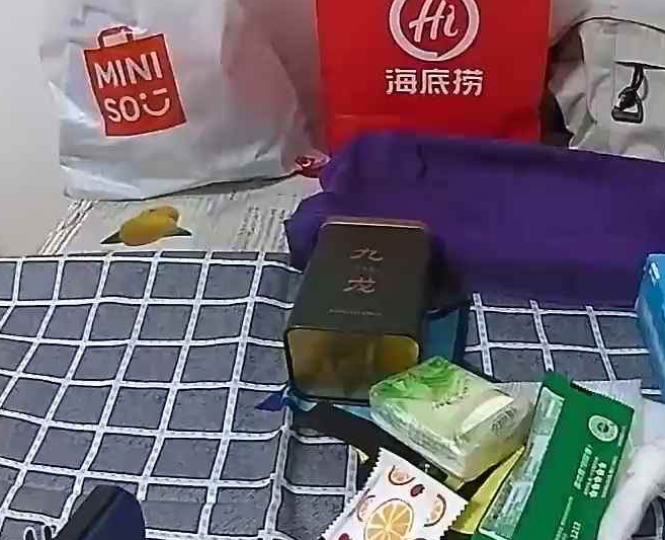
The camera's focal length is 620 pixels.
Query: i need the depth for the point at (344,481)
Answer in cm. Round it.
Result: 33 centimeters
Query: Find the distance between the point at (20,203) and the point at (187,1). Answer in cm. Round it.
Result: 48 centimeters
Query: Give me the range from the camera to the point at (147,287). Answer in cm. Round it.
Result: 47 centimeters
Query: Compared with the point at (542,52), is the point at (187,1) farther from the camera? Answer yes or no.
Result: no
